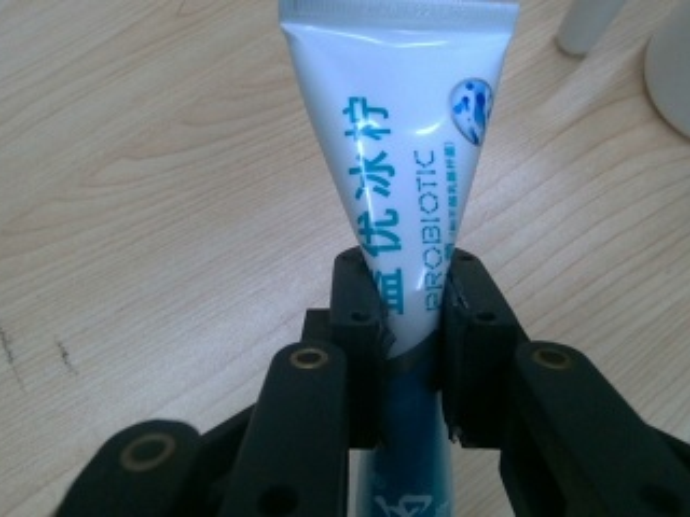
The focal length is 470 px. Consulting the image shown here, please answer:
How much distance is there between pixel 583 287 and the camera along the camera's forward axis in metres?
0.190

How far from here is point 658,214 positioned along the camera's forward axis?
0.193 meters

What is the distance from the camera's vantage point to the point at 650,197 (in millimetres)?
195

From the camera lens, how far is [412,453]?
0.091 meters

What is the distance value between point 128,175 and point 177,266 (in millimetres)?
49

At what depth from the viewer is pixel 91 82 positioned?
0.725 ft

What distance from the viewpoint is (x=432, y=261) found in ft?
0.278

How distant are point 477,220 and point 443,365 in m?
0.118

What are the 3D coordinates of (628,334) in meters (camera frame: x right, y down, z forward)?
(0.115, 0.031, 0.185)

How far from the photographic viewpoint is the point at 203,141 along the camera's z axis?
8.35 inches

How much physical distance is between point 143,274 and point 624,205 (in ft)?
0.680

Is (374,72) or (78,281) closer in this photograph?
(374,72)

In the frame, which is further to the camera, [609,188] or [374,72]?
[609,188]

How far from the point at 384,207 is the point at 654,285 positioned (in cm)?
16.1

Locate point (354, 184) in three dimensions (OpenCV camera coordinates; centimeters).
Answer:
(0.2, -1.3, 8.1)

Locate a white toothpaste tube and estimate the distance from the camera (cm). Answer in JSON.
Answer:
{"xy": [399, 162], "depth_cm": 8.0}

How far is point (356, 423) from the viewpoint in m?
0.081
